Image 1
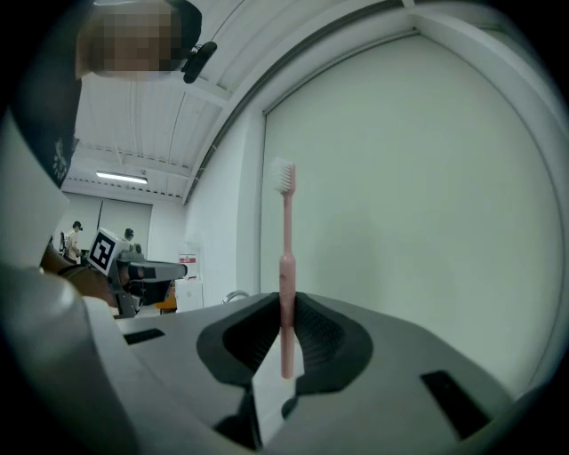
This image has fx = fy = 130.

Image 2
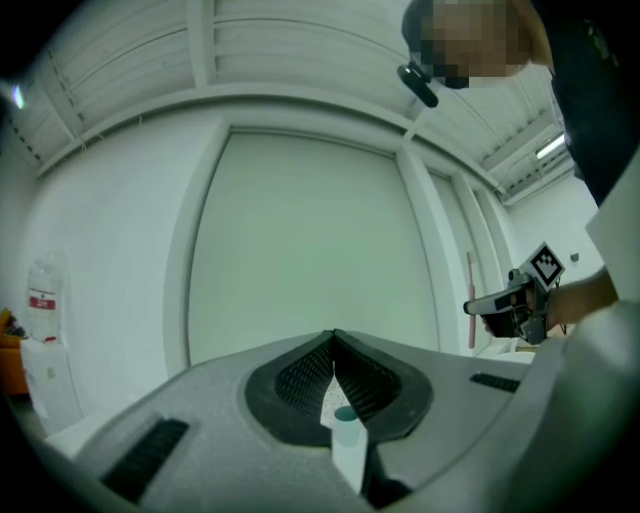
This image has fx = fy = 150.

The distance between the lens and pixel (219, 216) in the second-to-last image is 104.8 centimetres.
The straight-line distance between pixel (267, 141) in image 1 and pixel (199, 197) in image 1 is 158.1 centimetres.
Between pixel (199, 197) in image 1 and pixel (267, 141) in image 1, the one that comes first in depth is pixel (267, 141) in image 1.
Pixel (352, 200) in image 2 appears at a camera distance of 103.0 centimetres.
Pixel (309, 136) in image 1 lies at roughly 69.5 centimetres from the camera.
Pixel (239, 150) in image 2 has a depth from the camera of 93.2 centimetres.
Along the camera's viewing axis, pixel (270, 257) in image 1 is 78.0 centimetres out.
